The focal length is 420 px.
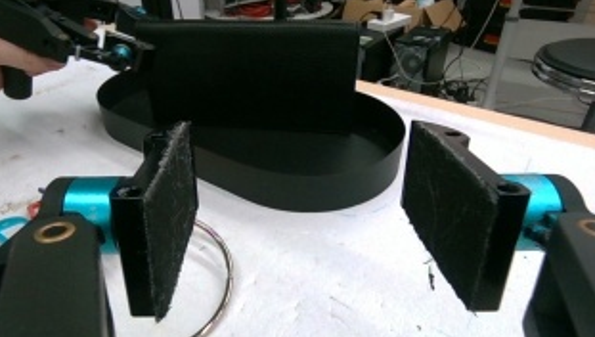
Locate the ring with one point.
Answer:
(188, 299)

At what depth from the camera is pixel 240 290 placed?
0.225 m

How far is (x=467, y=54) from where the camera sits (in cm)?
241.0

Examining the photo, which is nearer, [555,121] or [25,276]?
[25,276]

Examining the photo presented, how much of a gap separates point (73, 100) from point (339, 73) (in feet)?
0.954

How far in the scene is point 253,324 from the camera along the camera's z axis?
8.13 inches

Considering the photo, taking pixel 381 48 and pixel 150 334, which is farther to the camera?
pixel 381 48

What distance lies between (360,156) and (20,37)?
0.273 meters

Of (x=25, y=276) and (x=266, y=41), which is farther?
(x=266, y=41)

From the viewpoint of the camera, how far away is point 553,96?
2.038 m

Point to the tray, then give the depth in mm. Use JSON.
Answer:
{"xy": [312, 192], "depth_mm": 273}

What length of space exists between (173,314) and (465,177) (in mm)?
173

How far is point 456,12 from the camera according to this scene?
246.4 cm

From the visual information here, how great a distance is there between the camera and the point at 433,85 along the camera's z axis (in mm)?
1794

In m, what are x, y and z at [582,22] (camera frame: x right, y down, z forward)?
(1.052, -0.542, 1.619)

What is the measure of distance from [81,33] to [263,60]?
0.139 m

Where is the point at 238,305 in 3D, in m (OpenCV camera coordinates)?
(-0.031, 0.072, 0.216)

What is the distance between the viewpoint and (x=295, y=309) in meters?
0.216

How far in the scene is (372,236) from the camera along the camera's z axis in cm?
26.5
